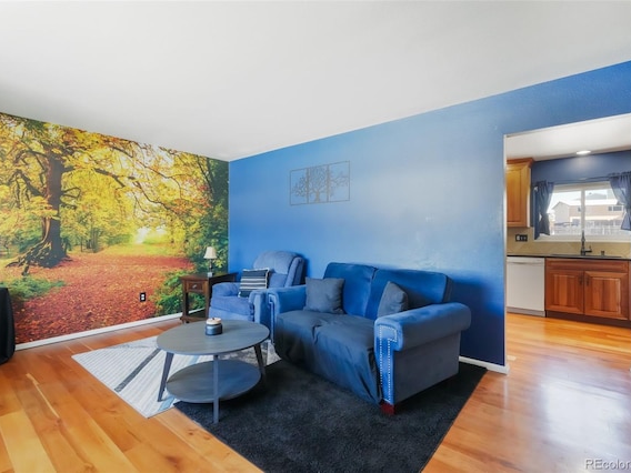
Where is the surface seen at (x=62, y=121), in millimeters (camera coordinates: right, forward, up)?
(-2749, 3285, 1250)

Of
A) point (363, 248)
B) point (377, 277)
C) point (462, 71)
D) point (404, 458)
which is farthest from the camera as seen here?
point (363, 248)

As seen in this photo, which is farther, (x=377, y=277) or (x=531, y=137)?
(x=531, y=137)

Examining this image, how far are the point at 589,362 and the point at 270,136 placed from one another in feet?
13.2

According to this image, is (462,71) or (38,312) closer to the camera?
(462,71)

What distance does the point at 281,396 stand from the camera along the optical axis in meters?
2.29

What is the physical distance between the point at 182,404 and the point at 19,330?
240 cm

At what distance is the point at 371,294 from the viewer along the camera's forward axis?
296 centimetres

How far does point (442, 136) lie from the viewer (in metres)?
3.09

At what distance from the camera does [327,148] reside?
3954 millimetres

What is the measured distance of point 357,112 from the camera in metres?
3.20

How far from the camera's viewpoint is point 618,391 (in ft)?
8.09

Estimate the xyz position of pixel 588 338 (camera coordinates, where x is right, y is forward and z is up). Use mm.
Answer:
(3090, 3730, -1154)

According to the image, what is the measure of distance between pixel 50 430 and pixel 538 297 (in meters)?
5.56

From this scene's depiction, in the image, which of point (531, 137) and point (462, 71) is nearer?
point (462, 71)

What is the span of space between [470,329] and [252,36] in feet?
9.69

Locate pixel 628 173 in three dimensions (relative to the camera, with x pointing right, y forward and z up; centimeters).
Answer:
(424, 449, 86)

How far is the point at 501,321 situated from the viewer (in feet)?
9.22

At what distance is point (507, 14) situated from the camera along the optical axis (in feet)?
5.95

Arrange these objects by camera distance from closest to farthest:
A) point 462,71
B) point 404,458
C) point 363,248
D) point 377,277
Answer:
point 404,458
point 462,71
point 377,277
point 363,248

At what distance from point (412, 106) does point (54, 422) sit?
12.2 feet

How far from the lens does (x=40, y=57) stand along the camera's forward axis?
6.85 ft

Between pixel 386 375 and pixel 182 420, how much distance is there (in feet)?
4.41
